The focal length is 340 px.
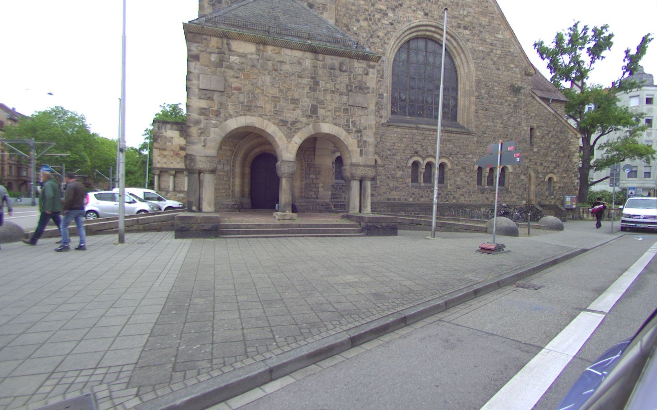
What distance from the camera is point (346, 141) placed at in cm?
1306

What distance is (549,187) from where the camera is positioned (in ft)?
88.5

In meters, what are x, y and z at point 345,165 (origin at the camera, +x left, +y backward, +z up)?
(-0.85, -13.73, 1.40)

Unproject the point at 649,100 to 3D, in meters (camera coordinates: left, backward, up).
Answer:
(-50.38, -52.55, 14.91)

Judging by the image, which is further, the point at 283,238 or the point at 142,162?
the point at 142,162

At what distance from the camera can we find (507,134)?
24.4m

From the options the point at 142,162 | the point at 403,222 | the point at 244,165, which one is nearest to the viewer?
the point at 403,222

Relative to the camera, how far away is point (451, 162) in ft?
75.3

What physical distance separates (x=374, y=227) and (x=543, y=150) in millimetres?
22190

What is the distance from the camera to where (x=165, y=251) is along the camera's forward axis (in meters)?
7.74

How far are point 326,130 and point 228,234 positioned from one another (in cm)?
525

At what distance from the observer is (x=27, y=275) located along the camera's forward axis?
5.59 m

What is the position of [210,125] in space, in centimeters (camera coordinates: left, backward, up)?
(387, -1154, 246)

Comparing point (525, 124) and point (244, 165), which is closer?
point (244, 165)

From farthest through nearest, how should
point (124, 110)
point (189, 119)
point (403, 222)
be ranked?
point (403, 222) → point (189, 119) → point (124, 110)

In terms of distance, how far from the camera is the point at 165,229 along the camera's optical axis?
1123 cm

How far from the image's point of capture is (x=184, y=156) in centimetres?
1127

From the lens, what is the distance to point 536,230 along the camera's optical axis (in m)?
16.7

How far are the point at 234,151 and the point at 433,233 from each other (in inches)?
408

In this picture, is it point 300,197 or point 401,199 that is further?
point 401,199

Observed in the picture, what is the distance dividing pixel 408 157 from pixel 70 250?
60.6 feet

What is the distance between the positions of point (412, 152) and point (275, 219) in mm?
12897

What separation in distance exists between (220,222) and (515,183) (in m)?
22.1
